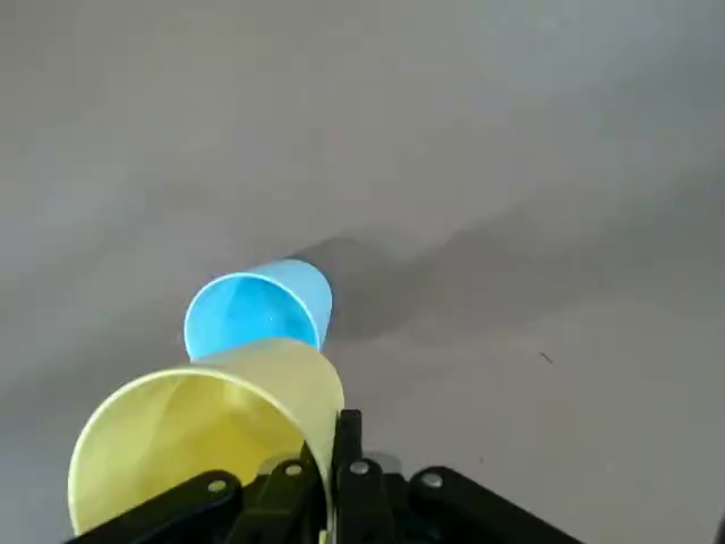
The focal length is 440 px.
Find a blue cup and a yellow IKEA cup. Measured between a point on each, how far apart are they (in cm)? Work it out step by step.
Blue cup: pixel (278, 299), depth ≈ 30.7 cm
Yellow IKEA cup: pixel (242, 408), depth ≈ 18.8 cm
Offset across the image ≈ 4.1 cm
Depth offset = 30.7 − 18.8 = 11.9 cm
Total distance = √(offset across the image² + depth offset²) = √(4.1² + 11.9²) = 12.6 cm
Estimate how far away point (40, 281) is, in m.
0.344
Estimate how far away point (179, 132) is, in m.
0.300
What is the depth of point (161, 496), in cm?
9.8
